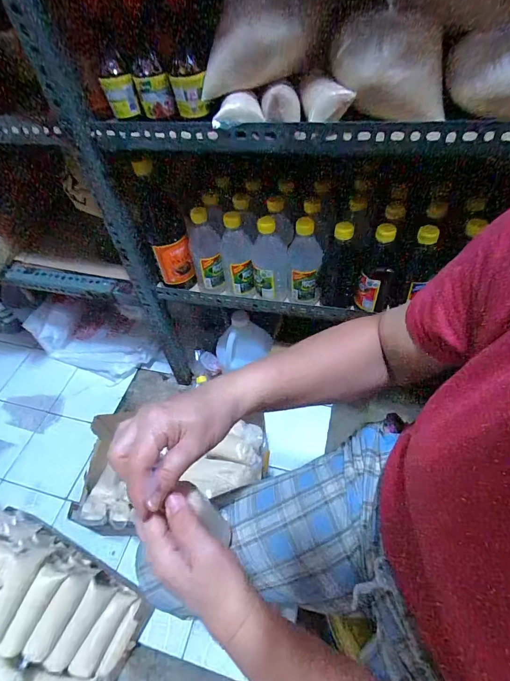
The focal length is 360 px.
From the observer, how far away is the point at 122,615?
660 mm

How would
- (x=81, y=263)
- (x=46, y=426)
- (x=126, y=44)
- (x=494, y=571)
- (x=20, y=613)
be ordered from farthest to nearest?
(x=46, y=426), (x=81, y=263), (x=20, y=613), (x=126, y=44), (x=494, y=571)

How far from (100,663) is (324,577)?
0.51 m

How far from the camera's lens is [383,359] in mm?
380

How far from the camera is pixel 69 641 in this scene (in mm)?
619

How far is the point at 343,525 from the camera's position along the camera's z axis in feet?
1.38

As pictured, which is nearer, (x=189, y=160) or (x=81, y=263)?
(x=189, y=160)

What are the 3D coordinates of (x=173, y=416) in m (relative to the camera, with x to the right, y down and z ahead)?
(-0.067, 0.062, 0.293)

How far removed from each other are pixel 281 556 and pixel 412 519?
170mm

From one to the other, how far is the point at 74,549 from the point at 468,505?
0.76 m

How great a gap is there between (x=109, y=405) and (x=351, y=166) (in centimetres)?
89.1

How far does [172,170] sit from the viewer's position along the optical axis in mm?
555

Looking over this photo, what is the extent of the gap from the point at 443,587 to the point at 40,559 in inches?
25.76

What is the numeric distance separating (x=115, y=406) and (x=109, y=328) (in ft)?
0.80

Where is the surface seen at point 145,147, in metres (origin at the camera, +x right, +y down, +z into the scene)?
(-0.156, -0.274, 0.514)

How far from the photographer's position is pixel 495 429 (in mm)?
308

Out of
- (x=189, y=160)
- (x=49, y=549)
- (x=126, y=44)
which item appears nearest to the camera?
(x=126, y=44)

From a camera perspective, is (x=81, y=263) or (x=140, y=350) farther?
(x=140, y=350)

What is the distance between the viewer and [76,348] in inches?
43.16

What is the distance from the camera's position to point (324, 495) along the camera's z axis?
1.442 ft

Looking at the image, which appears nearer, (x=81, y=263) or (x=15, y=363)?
(x=81, y=263)

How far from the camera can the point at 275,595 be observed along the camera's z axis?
1.367 feet

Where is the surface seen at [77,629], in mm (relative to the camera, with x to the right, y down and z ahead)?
(-314, 509, 628)
